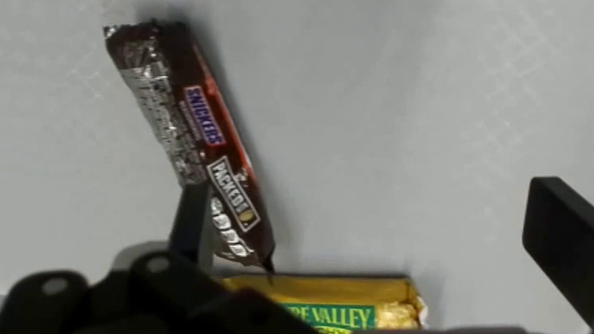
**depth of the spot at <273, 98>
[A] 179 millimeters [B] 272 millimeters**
B

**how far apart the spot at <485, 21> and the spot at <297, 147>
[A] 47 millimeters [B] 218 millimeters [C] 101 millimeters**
C

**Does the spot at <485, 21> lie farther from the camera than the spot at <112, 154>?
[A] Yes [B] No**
B

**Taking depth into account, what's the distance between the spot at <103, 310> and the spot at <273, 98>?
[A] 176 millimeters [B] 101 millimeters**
A

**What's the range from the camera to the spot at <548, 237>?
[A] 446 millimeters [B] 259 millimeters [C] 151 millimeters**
C

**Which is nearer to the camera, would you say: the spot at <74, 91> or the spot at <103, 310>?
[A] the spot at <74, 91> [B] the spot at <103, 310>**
B

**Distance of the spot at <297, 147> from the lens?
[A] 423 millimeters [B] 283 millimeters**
B

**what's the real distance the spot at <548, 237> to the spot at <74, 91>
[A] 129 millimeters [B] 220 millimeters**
B

